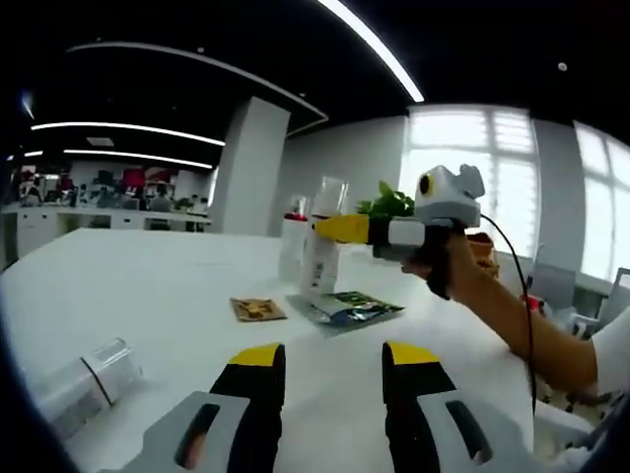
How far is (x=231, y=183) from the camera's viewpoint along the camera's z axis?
2.645 metres

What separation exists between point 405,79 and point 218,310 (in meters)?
2.482

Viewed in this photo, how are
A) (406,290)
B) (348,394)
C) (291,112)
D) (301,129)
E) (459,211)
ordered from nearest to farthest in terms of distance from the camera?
1. (348,394)
2. (459,211)
3. (406,290)
4. (291,112)
5. (301,129)

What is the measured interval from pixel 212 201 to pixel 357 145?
2.374m

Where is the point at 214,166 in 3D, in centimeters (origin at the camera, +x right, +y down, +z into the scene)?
(-262.0, -183.3, 492.3)

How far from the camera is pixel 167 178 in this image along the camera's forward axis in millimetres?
4294

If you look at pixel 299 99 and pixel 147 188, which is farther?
pixel 147 188

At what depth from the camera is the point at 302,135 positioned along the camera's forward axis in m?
3.923

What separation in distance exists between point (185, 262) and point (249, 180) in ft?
8.541

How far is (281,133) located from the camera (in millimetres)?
2981

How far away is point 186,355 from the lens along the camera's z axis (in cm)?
14.0

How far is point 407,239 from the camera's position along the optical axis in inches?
6.96

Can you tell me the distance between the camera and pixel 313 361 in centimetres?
17.5

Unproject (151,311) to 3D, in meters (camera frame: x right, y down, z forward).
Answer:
(-0.195, 0.085, 0.187)

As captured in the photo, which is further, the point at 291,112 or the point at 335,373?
the point at 291,112

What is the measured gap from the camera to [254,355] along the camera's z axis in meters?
0.088

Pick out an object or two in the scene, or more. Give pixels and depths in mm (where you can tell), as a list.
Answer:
- dark green foil pouch (349, 307): 309 mm
- small gold-brown square sachet (256, 309): 267 mm
- white counter (146, 285): 249 mm
- dark band (97, 380)
- green leafy plant (387, 203): 964 mm

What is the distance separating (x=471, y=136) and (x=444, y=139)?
364 millimetres
